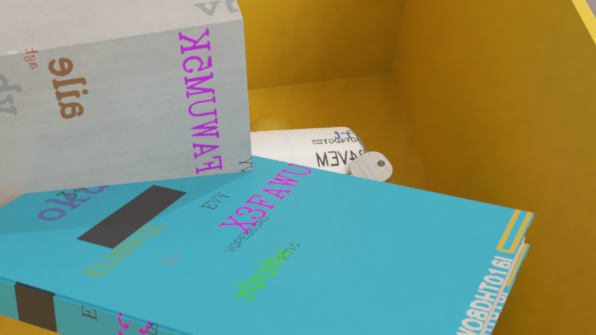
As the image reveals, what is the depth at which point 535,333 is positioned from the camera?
420mm

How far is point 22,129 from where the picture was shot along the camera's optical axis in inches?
12.29

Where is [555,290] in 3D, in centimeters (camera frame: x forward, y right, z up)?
(39.1, 11.6, -5.5)

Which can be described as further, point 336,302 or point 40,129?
point 40,129

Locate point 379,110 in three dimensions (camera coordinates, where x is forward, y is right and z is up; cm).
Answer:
(58.6, 5.5, 3.8)

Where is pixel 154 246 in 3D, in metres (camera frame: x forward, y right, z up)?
(0.298, -0.049, -0.027)

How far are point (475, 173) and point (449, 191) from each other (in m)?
0.05

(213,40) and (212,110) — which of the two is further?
(212,110)

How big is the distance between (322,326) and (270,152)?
0.17 metres

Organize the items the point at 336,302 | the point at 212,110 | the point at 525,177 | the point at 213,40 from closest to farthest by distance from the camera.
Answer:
1. the point at 336,302
2. the point at 213,40
3. the point at 212,110
4. the point at 525,177

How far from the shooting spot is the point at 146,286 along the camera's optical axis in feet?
0.90

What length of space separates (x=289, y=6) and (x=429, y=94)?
0.10m

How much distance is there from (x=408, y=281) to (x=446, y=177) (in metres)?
0.25

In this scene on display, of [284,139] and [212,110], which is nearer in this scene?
[212,110]

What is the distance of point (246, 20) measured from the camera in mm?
537

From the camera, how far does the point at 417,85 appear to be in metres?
0.55

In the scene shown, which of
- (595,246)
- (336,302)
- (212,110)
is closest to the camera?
(336,302)

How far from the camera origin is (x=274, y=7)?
0.53 m

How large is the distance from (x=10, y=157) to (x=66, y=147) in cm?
2.0

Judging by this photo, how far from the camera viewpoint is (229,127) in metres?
0.34

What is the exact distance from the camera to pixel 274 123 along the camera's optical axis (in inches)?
20.94

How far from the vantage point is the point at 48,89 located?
11.94 inches

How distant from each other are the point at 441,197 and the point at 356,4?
238 millimetres
